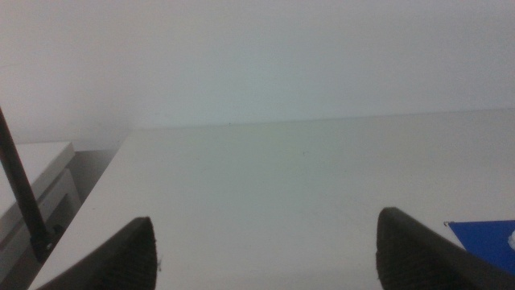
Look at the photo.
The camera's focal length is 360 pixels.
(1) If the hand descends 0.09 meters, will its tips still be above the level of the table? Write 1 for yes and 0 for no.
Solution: 1
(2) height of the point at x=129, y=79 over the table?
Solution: approx. 0.097 meters
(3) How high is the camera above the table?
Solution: approx. 0.253 meters
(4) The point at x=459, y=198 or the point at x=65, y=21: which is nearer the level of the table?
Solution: the point at x=459, y=198
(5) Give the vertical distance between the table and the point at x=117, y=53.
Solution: approx. 0.141 meters
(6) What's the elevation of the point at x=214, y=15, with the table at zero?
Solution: approx. 0.191 meters
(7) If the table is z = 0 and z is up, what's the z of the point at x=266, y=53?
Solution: approx. 0.126 meters
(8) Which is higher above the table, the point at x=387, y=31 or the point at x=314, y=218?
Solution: the point at x=387, y=31
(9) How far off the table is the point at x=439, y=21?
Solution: approx. 0.159 meters
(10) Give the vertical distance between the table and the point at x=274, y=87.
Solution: approx. 0.067 meters
